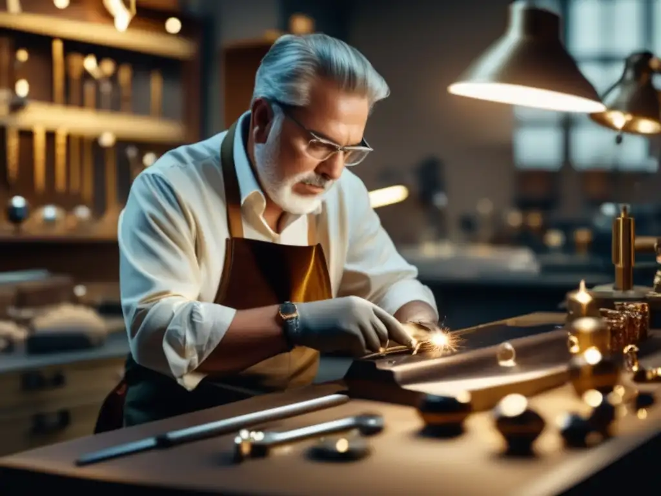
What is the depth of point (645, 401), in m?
1.671
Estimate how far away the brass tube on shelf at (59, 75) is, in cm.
425.8
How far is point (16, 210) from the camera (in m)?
3.883
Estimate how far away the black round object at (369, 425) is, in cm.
141.6
